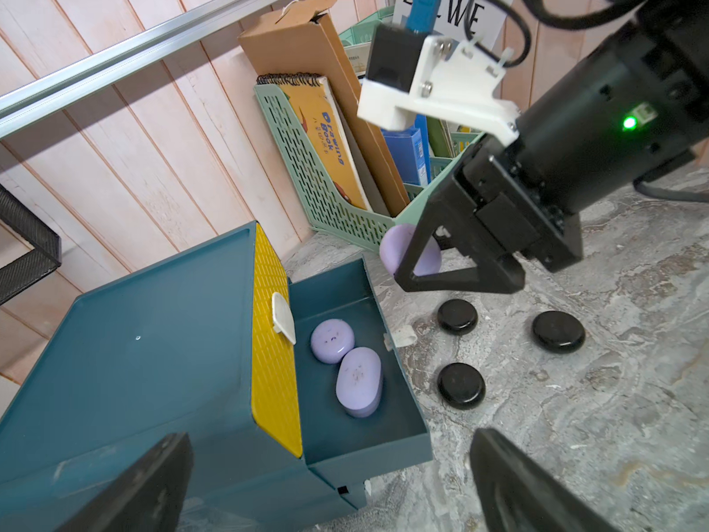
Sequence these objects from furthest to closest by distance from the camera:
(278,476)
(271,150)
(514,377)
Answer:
1. (271,150)
2. (514,377)
3. (278,476)

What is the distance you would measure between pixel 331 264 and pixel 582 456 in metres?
0.397

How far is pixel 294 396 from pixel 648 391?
1.093 ft

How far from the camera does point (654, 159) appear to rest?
0.126m

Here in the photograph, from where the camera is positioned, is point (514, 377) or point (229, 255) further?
point (514, 377)

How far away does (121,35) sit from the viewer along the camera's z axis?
37.1 centimetres

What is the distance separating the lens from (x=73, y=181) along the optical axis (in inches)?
14.78

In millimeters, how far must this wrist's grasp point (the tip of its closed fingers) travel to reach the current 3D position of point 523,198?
124

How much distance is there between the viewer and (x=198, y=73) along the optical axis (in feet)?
1.455

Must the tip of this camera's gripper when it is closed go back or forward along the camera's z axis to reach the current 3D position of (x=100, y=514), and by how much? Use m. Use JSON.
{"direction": "back", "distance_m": 0.039}

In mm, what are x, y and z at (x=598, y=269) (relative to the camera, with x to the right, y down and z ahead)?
(304, 5, 401)

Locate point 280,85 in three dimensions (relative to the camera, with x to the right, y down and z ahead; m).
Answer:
(-0.110, -0.245, 0.430)

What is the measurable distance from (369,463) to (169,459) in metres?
0.174

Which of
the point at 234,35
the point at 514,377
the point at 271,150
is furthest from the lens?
the point at 271,150

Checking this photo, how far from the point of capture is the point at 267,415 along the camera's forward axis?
0.160m

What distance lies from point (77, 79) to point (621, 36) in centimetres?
48.9

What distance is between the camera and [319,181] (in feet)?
1.720

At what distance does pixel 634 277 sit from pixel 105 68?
67.8cm

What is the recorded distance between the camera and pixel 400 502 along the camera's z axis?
0.288 meters

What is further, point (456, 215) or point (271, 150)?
point (271, 150)

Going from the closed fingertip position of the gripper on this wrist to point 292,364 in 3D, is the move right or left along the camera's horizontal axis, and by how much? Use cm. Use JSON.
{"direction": "left", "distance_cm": 4.3}

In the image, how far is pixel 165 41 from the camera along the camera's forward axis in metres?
0.375

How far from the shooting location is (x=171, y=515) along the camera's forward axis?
0.076 m

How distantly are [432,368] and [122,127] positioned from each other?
517 millimetres

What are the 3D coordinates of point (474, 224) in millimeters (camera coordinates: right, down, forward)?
(59, -19, 155)

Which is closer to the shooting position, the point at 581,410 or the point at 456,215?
the point at 456,215

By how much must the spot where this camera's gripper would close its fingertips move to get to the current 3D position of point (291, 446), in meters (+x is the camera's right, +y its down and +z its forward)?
(-0.031, 0.051, 0.084)
